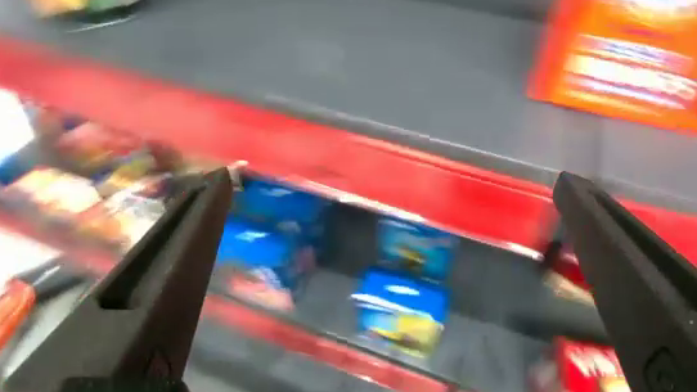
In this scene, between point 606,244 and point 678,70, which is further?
point 678,70

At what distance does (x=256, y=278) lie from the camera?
1.773 ft

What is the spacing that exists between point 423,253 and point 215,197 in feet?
1.579

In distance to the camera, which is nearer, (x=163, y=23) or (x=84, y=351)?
(x=84, y=351)

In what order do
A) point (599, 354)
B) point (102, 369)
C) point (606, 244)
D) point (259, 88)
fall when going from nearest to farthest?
point (102, 369)
point (606, 244)
point (259, 88)
point (599, 354)

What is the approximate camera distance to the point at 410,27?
0.292m

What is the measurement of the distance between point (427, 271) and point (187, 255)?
52.7 centimetres

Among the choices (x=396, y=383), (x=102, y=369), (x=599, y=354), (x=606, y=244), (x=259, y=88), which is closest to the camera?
(x=102, y=369)

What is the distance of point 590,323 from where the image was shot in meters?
0.566

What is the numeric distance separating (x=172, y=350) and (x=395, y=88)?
202mm

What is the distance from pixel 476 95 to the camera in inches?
9.70

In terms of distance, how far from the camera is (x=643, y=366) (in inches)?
3.24

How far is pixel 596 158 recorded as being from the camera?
0.212 m

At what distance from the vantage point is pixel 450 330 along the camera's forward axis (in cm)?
57.3

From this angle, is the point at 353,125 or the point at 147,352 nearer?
the point at 147,352

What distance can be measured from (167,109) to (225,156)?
45 mm

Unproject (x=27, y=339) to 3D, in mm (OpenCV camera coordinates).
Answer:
(-794, 357, 1085)

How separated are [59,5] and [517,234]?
0.324 meters

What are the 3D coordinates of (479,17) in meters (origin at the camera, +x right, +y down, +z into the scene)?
(0.093, -0.127, 0.299)

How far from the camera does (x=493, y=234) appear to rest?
234 mm

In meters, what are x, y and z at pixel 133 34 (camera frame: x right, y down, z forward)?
(-0.146, -0.110, 0.294)

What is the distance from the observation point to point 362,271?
620 millimetres

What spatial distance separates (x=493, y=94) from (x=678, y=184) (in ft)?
0.340
